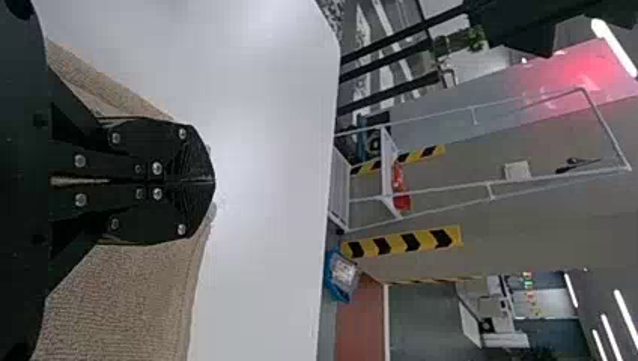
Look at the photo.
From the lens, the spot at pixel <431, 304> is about 4153 mm away.
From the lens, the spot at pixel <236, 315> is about 303 mm away.
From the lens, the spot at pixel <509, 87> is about 2233 mm away.
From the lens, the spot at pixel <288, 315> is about 368 mm away.
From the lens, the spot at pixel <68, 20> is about 226 mm away.
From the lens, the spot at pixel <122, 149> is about 147 mm away.
